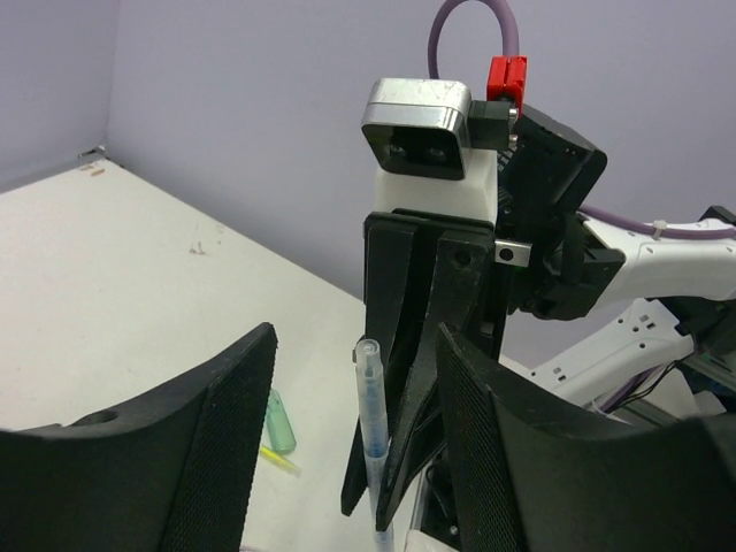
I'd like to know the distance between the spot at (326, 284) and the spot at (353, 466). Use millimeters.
Roughly 624 mm.

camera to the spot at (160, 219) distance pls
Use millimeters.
It's roughly 736 mm from the lens.

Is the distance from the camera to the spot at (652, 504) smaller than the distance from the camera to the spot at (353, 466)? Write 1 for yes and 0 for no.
1

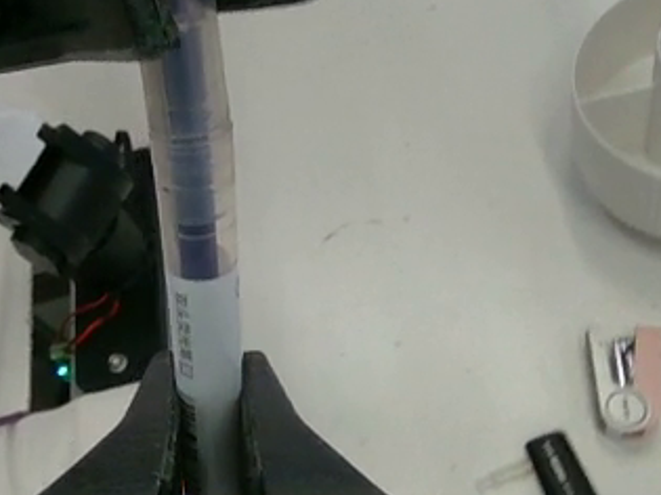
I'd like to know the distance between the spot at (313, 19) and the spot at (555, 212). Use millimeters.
Roughly 267 mm.

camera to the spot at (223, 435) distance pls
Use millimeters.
It's roughly 124 mm from the lens.

